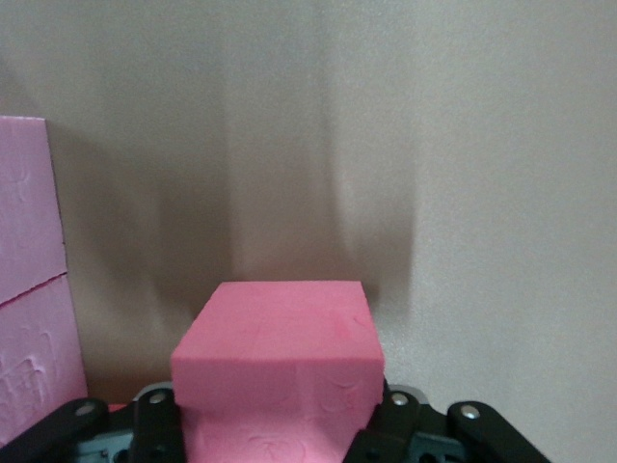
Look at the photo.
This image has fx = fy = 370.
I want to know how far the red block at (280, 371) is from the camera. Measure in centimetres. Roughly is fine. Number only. 10
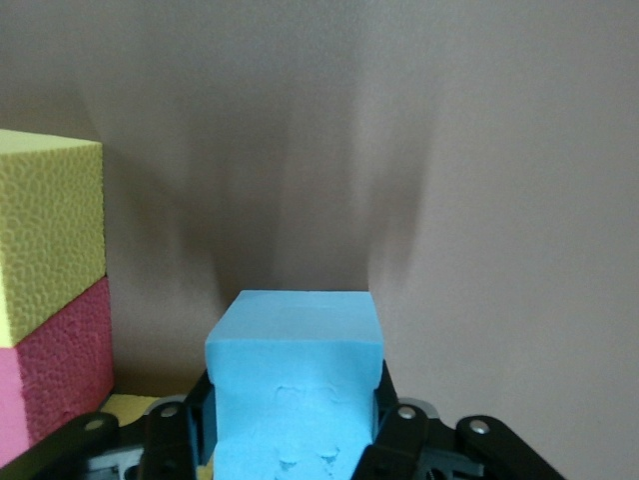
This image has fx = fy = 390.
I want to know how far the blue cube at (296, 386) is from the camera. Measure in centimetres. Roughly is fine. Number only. 13
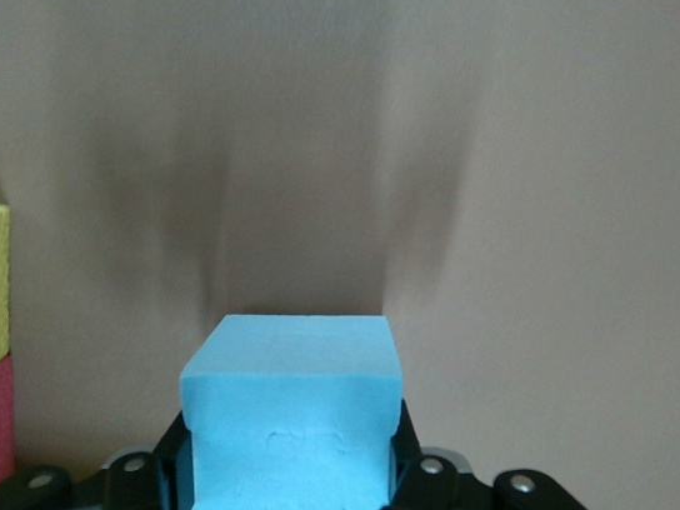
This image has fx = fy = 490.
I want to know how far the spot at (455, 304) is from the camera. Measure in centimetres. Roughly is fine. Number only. 19
